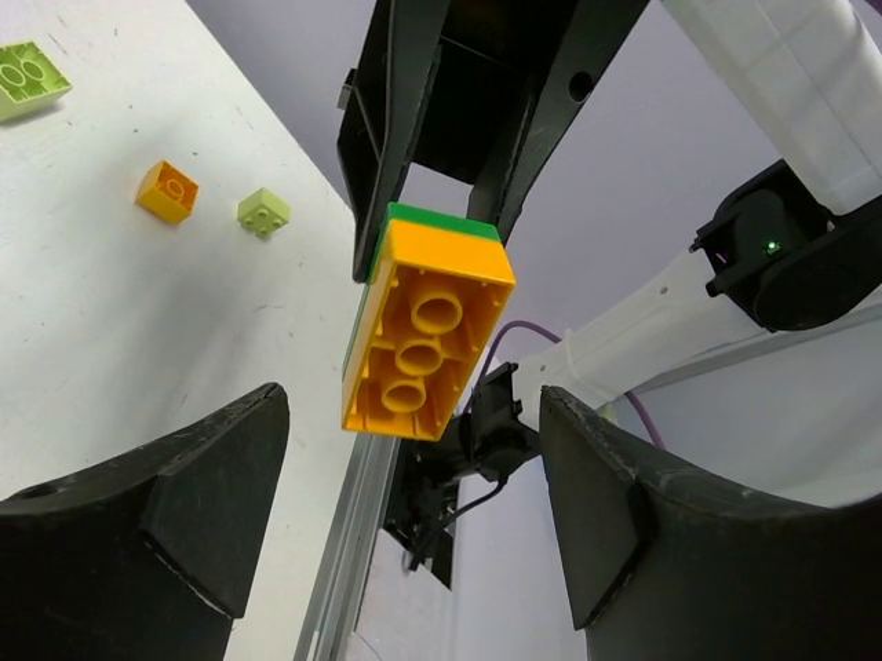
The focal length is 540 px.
**Question:** how far do the fingers have to go forward to get to the green lego at pixel (32, 83)
Use a full sentence.
**Answer:** The remaining forward travel before the fingers are even with the green lego at pixel (32, 83) is 24.3 centimetres.

**Question:** how far do the fingers have to go forward to get to the orange lego at pixel (443, 276)
Use a full sentence.
**Answer:** The remaining forward travel before the fingers are even with the orange lego at pixel (443, 276) is 1.7 centimetres.

**Question:** What lateral offset separates the green lego at pixel (32, 83) from the gripper's fingertips? Use a full sentence.
**Answer:** Centering the tool tip on the green lego at pixel (32, 83) calls for a sideways translation of 24.0 centimetres left.

**Question:** Lateral offset, tool tip to the orange lego at pixel (443, 276)? Use a full sentence.
**Answer:** The left-right offset of the orange lego at pixel (443, 276) with respect to the end effector is 0.8 centimetres right.

